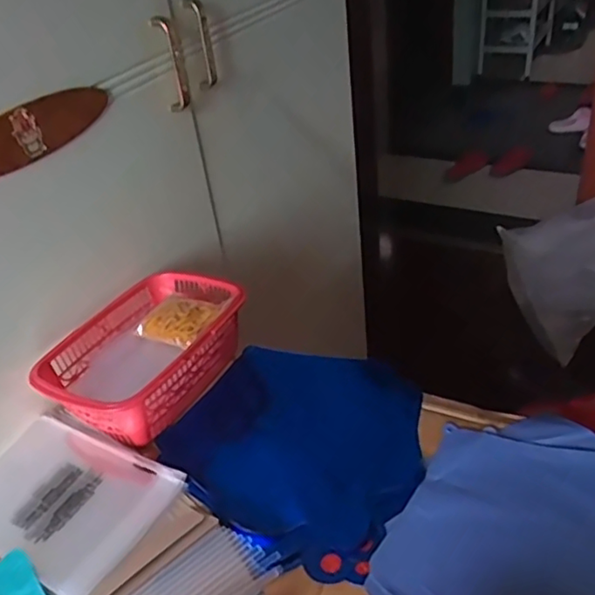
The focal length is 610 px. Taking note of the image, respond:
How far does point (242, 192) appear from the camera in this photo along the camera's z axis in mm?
1418

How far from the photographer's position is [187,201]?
2.697 feet

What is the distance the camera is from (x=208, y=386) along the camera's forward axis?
66.3 centimetres

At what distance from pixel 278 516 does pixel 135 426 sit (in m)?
0.166

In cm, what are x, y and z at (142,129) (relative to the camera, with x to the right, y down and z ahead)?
(-18.8, -20.4, 74.5)

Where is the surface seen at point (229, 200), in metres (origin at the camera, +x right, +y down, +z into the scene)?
(-0.158, -0.227, 1.429)

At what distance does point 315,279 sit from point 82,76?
3.107 feet

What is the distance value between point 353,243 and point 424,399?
0.907 meters

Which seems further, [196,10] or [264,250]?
[264,250]

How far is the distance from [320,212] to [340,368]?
0.838 metres

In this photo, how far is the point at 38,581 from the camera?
19.24 inches

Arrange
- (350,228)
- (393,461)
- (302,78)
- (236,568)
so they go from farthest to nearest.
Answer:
(350,228) → (302,78) → (393,461) → (236,568)

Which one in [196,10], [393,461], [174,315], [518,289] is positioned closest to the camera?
[393,461]

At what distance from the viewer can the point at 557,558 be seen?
479 millimetres

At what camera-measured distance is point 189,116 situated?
0.760 m

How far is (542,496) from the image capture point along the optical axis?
52.0 cm

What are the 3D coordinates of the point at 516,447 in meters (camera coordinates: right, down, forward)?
(0.199, 0.137, 0.557)

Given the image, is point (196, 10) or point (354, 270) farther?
point (354, 270)

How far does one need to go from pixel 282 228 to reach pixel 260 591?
108.3 centimetres

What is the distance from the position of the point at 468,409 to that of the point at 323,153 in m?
0.950

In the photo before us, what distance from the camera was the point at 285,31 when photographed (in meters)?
1.273

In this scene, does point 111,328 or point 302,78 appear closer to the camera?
point 111,328

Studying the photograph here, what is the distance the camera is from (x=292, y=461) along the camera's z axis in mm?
579
